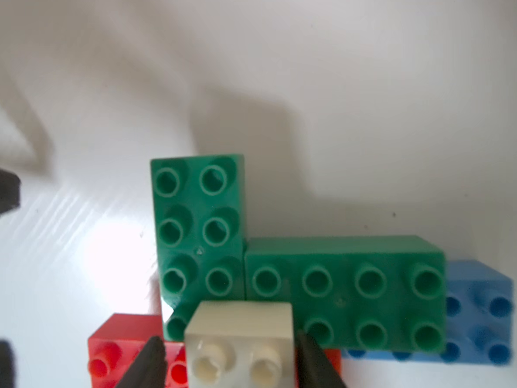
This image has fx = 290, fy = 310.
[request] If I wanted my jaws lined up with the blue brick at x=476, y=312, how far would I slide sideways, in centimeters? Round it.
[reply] For the blue brick at x=476, y=312: 9 cm to the right.
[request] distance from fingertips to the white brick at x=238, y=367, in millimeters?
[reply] The fingertips are 15 mm from the white brick at x=238, y=367.
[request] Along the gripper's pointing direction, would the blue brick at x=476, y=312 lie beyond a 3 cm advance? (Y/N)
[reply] N.
